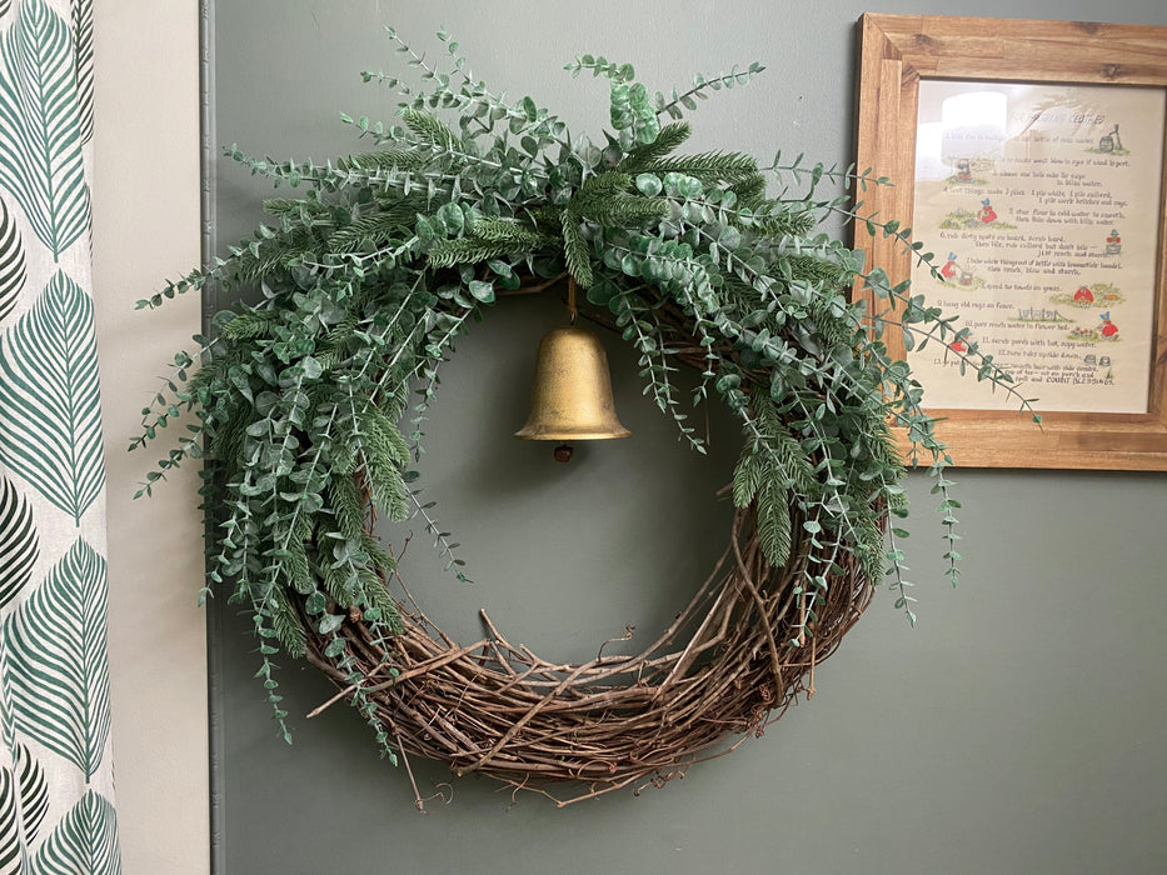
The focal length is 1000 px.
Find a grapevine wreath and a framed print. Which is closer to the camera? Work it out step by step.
Grapevine wreath: pixel (633, 274), depth ≈ 66.6 cm
Framed print: pixel (1028, 228), depth ≈ 78.1 cm
Compare the depths: 66.6 < 78.1
Closer: grapevine wreath
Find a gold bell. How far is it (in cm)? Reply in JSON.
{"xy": [572, 391], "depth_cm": 69.4}
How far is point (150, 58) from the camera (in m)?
0.75
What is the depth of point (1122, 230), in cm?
78.5
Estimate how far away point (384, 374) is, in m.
0.68
